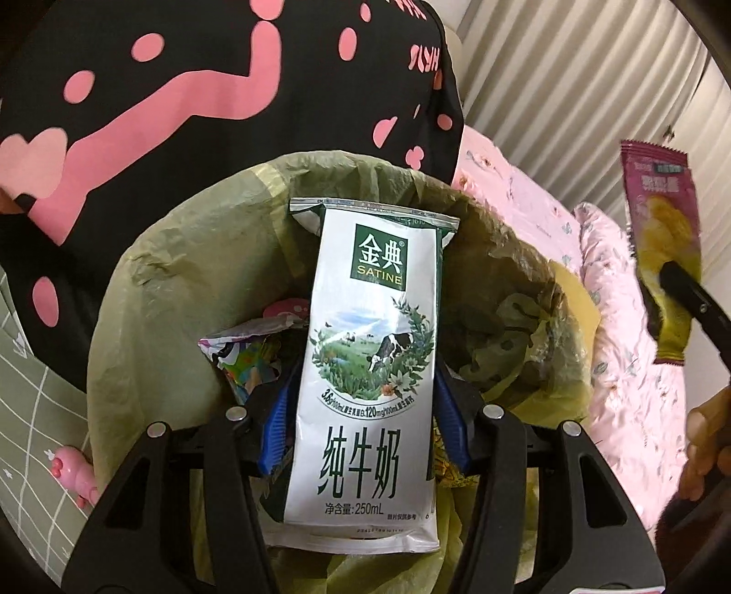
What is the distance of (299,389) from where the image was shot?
9.7 centimetres

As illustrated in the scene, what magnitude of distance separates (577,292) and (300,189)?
82.5 centimetres

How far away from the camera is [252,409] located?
0.256 ft

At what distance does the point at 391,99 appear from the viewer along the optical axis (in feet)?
1.266

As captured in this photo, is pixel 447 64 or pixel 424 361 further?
pixel 447 64

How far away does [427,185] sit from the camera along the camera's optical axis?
132mm

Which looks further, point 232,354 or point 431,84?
point 431,84

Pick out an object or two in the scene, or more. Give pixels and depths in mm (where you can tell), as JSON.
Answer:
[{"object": "green checked cloth", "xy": [28, 393]}, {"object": "pink toy", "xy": [76, 470]}, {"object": "yellow-green bag", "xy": [183, 256], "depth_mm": 84}]

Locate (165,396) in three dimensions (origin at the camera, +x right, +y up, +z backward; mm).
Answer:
(-77, -40, -85)

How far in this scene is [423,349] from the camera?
0.334ft

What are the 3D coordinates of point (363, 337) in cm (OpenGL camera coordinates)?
(0.1, -1.5, -9.9)

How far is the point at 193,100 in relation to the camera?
11.7 centimetres

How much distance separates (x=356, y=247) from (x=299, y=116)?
0.175m

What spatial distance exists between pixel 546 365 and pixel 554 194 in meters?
1.992

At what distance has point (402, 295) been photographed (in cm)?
10.8

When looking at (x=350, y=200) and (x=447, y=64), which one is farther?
(x=447, y=64)

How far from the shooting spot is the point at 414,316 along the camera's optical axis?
0.348 feet

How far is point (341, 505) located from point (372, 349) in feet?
0.186
